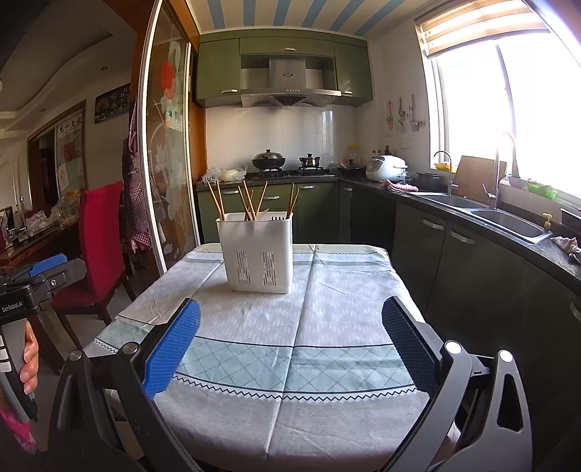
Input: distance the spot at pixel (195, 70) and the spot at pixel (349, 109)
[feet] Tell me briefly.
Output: It's about 5.7ft.
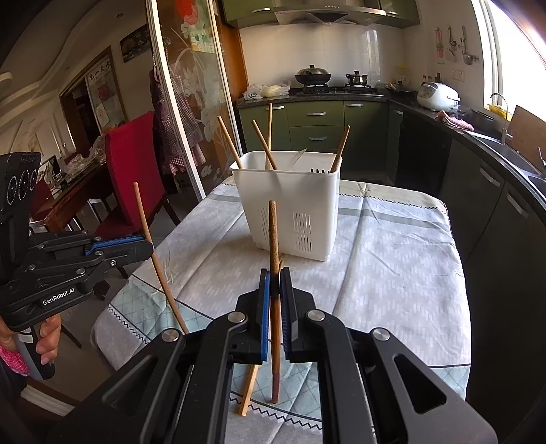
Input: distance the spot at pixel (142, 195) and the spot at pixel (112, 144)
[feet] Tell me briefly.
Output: It's about 1.3ft.
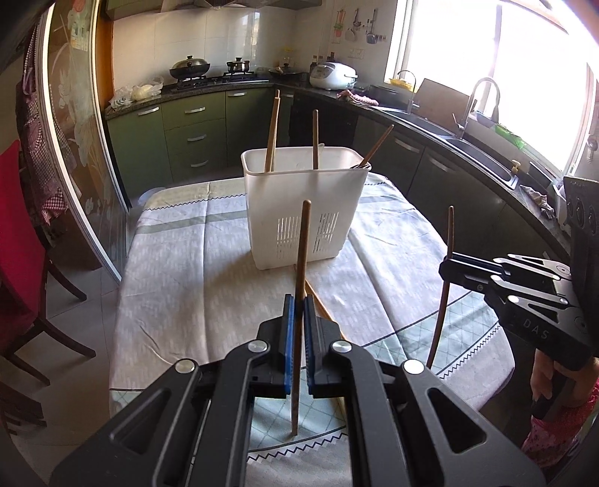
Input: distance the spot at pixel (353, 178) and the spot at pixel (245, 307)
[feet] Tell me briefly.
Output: It's about 0.7ft.
